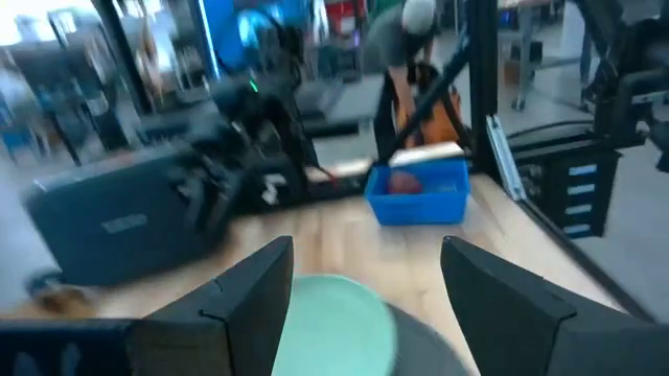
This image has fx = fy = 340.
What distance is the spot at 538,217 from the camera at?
47.5 cm
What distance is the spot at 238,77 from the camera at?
46.0 cm
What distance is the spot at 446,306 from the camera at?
37.0 cm
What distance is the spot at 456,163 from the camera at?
57.1 cm
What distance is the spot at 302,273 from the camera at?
47.4 cm
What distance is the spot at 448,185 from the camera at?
58.0 cm
